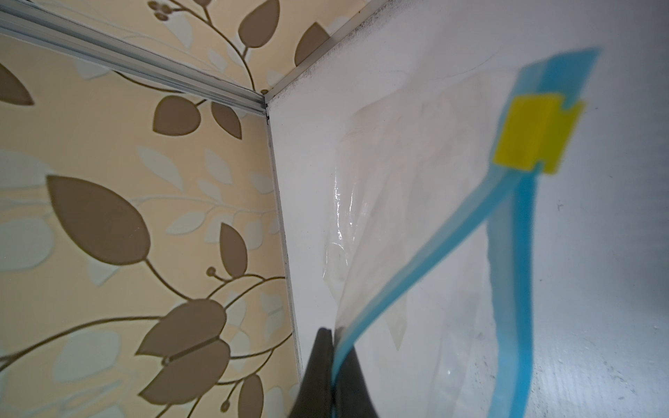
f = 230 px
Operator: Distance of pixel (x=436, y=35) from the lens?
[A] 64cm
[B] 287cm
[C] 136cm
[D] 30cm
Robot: [D] 30cm
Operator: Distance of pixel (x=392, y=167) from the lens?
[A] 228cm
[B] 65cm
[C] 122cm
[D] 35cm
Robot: [D] 35cm
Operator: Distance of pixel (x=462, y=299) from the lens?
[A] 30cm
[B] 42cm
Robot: [A] 30cm
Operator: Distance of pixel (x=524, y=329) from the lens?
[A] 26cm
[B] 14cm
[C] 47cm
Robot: [A] 26cm
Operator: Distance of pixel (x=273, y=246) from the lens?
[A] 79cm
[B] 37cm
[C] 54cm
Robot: [C] 54cm
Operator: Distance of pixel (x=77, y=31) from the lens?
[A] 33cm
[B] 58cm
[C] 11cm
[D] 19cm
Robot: [A] 33cm
